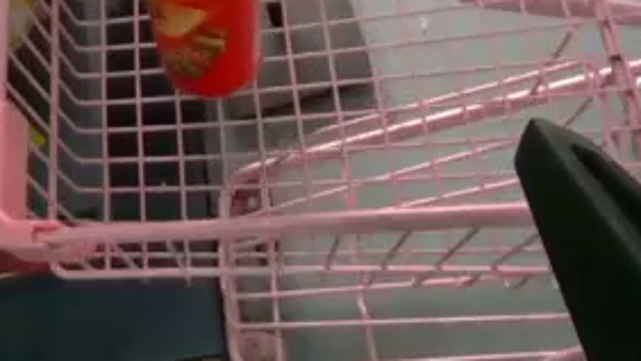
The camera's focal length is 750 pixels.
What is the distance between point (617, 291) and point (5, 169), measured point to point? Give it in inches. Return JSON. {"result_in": 11.8}
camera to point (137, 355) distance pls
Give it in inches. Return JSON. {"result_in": 35.8}
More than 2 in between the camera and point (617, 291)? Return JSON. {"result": true}
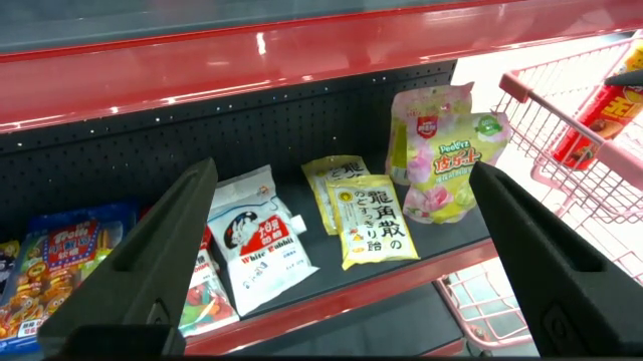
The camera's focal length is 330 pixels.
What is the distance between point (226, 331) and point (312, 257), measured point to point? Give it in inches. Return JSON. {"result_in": 6.8}
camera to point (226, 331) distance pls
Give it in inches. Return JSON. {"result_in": 18.9}
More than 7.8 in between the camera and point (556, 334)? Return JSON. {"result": false}
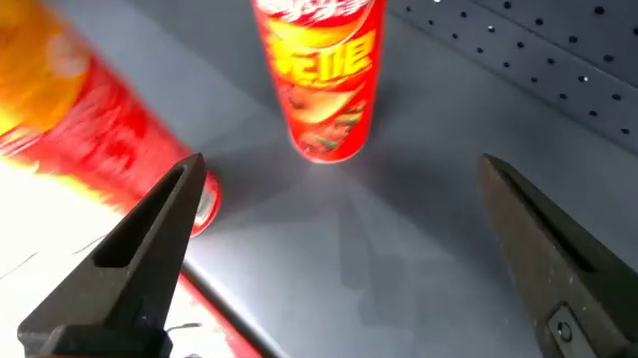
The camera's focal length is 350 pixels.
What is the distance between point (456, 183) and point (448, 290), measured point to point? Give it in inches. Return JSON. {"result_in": 3.1}
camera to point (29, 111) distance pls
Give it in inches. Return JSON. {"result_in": 4.6}
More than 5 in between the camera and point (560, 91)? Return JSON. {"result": true}
